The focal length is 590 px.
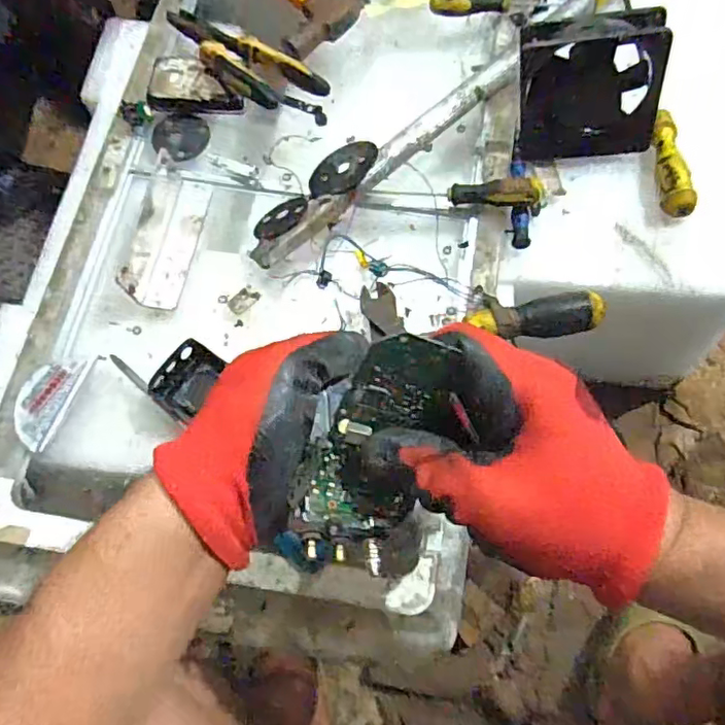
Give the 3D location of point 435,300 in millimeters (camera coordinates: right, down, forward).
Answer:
(65, -56, 521)

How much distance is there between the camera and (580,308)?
1.569 ft

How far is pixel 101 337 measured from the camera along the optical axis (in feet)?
1.73

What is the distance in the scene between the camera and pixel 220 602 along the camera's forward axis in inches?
17.42

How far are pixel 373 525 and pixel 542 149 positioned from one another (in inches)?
16.60

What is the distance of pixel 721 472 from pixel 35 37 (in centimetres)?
119.4

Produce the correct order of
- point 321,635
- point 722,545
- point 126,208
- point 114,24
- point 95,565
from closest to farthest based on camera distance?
point 722,545 → point 95,565 → point 321,635 → point 126,208 → point 114,24

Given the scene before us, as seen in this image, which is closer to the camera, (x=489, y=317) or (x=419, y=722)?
(x=489, y=317)

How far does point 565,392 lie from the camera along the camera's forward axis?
9.32 inches

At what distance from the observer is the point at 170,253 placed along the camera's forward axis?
0.54 metres

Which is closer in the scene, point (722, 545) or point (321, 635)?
point (722, 545)

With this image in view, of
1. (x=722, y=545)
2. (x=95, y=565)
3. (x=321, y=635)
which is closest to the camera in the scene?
(x=722, y=545)

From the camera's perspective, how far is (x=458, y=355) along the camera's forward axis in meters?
0.24

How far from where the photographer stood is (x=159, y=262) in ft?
1.76

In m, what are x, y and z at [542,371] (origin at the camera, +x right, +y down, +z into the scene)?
(0.076, 0.003, 0.244)

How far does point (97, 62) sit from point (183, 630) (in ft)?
2.01

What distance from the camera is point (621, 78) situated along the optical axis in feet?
1.65

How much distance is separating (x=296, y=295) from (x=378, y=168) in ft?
0.45

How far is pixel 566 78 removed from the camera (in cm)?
50.4

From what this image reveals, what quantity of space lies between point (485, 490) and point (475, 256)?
0.34 meters

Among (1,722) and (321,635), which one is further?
(321,635)

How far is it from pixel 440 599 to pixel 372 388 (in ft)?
0.85

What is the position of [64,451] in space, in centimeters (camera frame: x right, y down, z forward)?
(-24.7, 7.3, 50.5)
